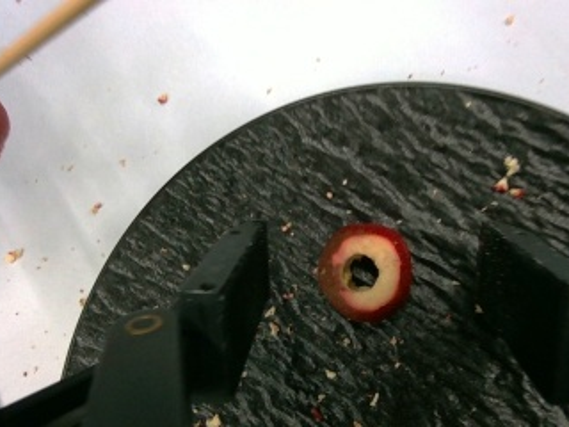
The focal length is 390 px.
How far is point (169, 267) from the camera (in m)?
0.131
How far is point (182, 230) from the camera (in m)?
0.131
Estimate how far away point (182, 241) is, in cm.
13.1
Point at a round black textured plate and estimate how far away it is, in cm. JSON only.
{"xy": [384, 153], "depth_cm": 12.6}
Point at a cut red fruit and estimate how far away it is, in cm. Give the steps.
Pixel: (363, 273)
Edge pixels: (364, 225), (364, 321)
Size in pixels = 321 - 225 = 96 px
Actual size ≈ 2.7 cm
Distance = focal length × actual size / size in pixels = 390 × 2.7 / 96 = 11.0 cm
